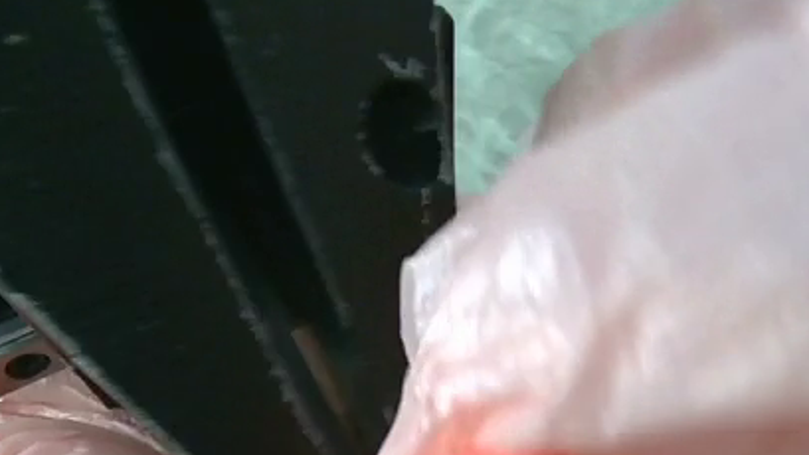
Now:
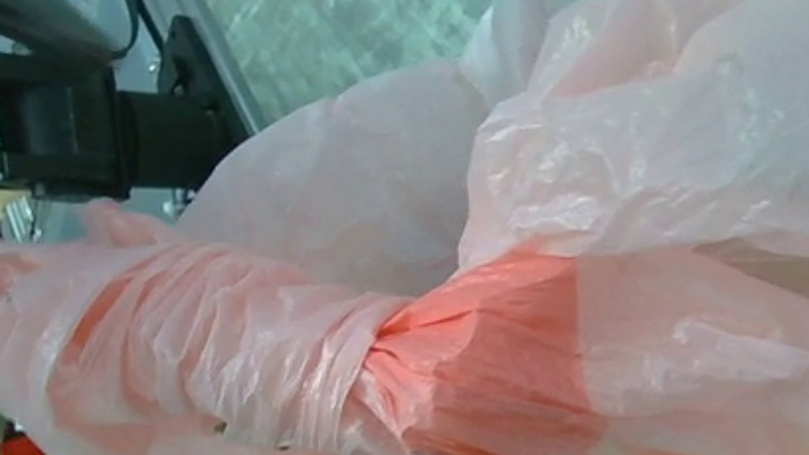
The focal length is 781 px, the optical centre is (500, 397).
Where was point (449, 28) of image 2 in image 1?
[497, 156]
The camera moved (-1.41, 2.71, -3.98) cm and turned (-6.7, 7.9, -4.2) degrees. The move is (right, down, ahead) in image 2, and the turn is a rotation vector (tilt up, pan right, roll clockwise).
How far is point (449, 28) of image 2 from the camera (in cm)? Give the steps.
Same point in image 1: (497, 156)
Lens distortion: small
With the camera's turn undone = (497, 156) rotated by (6.7, -7.9, 4.2) degrees = (408, 45)
Disparity in x = 408 - 449 = -41 px
Pixels from centre = 408 - 500 = -92 px
Depth = (focal length * move right - pixels from centre * move ahead) / disparity = (781 * (-1.41) - (-92) * (-3.98)) / (-41) = (-1101.21 - 366.16) / (-41) = -1467.37 / (-41) = 35.8 cm
